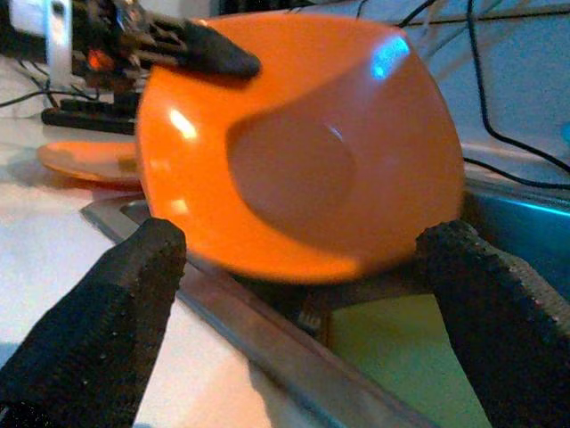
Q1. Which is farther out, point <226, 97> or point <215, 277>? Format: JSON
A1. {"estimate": "point <226, 97>"}

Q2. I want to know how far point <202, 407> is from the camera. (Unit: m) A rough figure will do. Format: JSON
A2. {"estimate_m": 0.11}

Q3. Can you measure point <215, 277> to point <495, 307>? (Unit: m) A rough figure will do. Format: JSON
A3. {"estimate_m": 0.13}

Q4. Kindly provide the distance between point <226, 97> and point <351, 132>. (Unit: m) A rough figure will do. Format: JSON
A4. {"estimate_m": 0.09}

